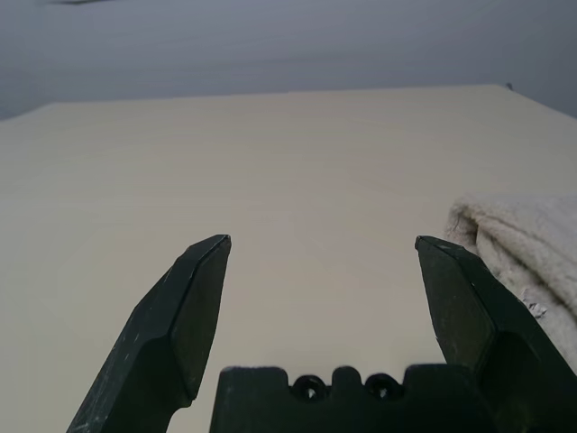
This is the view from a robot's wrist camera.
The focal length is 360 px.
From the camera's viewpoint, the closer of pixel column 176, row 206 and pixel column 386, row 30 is pixel column 176, row 206.
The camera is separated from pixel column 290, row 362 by 9.5 in.
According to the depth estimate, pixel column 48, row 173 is 22.7 in from the camera.
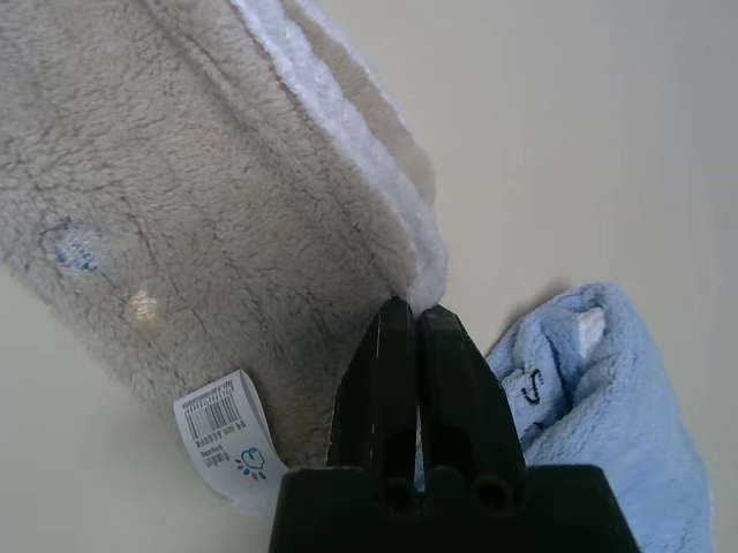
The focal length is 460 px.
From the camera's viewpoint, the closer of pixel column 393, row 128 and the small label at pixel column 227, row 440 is the small label at pixel column 227, row 440.
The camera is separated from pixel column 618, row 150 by 9.9 in.
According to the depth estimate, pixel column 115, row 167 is 4.8 in from the camera.
